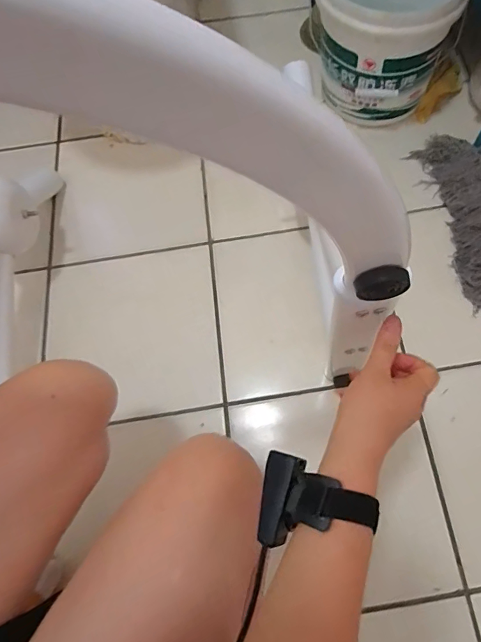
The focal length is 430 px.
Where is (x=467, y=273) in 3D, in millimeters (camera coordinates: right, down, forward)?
(401, -84, 703)

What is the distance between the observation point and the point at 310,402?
0.69m

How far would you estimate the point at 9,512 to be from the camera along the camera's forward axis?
39.9cm

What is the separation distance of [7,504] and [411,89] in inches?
33.97

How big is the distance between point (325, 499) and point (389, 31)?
2.264ft

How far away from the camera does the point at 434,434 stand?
0.65m

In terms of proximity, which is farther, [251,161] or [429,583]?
[429,583]

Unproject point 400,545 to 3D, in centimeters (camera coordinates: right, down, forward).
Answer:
(23.5, 32.3, 61.4)

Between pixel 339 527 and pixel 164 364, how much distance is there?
503 mm

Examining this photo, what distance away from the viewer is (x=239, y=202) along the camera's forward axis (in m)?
0.83

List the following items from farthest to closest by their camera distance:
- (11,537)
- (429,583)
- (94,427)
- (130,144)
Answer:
(130,144) > (429,583) > (94,427) > (11,537)

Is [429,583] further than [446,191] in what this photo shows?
No

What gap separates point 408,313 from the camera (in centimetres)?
71.7

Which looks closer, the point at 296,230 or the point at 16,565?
the point at 16,565

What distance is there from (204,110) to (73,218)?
807 mm

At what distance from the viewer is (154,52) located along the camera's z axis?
0.13 metres

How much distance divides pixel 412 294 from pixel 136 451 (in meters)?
0.53

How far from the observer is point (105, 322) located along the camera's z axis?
79.7 centimetres

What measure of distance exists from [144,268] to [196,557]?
1.826 feet

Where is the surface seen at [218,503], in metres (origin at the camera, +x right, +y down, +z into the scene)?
(-0.017, 0.162, 0.400)

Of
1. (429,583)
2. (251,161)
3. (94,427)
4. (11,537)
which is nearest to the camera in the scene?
(251,161)

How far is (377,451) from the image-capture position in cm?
32.9

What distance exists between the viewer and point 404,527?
619 mm
